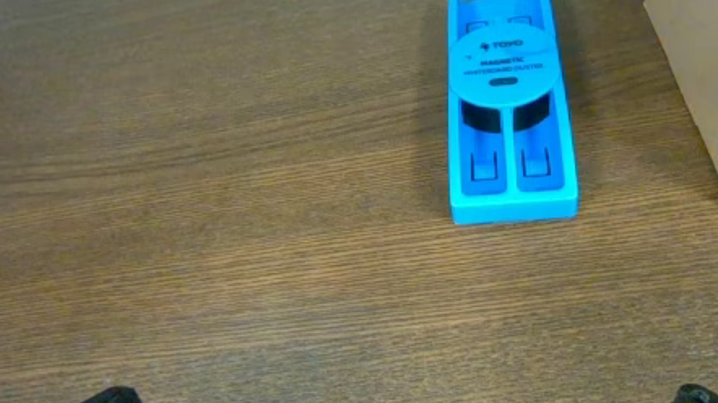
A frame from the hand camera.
Query: Can you estimate how far the spot at [564, 342] is from the spot at [301, 207], in centimetres?
Result: 13.4 centimeters
Query: Give an estimate of the distance between the spot at [319, 252] and the spot at [135, 327]. (Unit: centimetres)
Result: 8.8 centimeters
Query: depth of the spot at [564, 342]
(Unit: centimetres)
Result: 19.2 centimeters
Query: Looking at this photo, what's the depth of the spot at [319, 252], in centimetres?
Result: 24.1 centimeters
